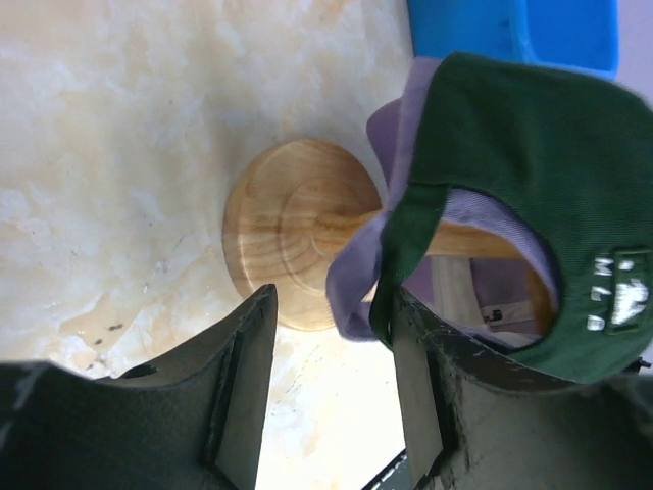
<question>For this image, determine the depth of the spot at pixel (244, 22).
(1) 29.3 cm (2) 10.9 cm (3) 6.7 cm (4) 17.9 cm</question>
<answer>1</answer>
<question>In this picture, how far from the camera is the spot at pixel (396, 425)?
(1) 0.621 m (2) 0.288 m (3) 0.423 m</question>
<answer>3</answer>
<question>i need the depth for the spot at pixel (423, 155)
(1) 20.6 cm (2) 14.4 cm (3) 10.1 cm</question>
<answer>2</answer>
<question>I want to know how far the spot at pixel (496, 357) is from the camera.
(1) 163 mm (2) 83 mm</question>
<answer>2</answer>
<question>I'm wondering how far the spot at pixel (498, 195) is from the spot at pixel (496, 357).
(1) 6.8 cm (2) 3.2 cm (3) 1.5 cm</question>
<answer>1</answer>
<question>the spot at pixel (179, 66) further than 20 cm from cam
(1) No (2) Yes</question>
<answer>2</answer>
